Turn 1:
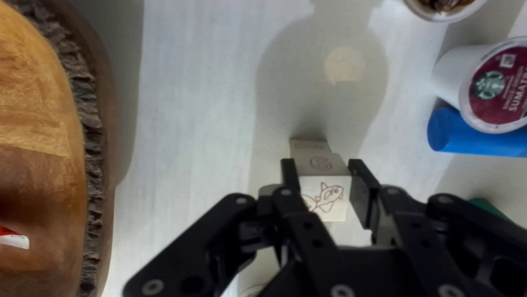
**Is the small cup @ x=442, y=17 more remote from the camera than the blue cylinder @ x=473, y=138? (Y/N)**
N

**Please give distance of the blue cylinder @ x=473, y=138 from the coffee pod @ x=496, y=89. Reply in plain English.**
It comes to 0.035 metres.

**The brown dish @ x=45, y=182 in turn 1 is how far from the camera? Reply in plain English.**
0.217 metres.

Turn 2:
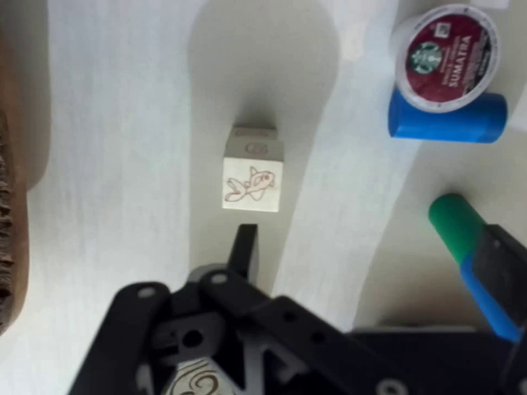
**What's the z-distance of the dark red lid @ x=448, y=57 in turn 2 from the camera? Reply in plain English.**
The camera is 0.186 metres from the dark red lid @ x=448, y=57 in turn 2.

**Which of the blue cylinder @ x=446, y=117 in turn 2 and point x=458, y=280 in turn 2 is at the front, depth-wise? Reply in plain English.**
I'd say the blue cylinder @ x=446, y=117 in turn 2.

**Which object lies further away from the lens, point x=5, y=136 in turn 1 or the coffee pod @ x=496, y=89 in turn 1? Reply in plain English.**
It would be point x=5, y=136 in turn 1.

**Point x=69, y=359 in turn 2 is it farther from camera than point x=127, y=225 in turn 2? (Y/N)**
Y

